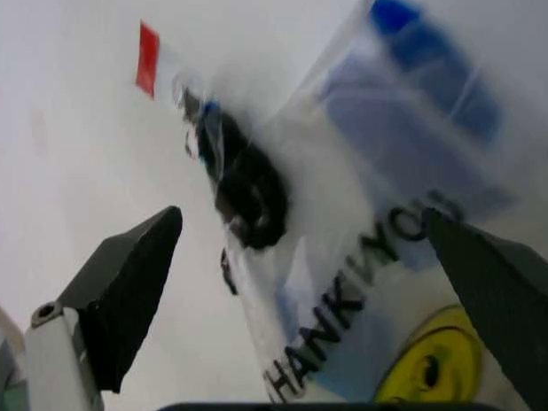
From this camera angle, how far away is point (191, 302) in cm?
50.1

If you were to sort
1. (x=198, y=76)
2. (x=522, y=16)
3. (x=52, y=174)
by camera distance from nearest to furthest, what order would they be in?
(x=522, y=16)
(x=198, y=76)
(x=52, y=174)

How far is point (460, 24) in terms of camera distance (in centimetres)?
28.1

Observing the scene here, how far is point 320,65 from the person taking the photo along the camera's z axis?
341mm

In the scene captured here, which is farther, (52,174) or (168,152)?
(52,174)

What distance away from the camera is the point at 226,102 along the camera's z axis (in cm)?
40.4

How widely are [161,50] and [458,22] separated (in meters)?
0.382

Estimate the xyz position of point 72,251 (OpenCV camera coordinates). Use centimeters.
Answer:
(-45.4, 7.7, 63.4)

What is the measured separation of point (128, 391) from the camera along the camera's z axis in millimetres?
628

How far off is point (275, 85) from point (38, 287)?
75.9cm

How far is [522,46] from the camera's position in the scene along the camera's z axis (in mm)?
265

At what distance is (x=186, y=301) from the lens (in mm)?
505

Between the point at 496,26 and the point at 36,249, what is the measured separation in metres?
0.927

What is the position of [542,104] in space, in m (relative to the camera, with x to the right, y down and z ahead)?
(0.244, -0.069, 0.264)

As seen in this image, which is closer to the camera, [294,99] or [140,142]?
[294,99]

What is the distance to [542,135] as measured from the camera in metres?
0.263

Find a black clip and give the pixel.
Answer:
(252,195)

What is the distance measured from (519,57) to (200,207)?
1.330ft

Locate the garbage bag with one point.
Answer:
(362,289)
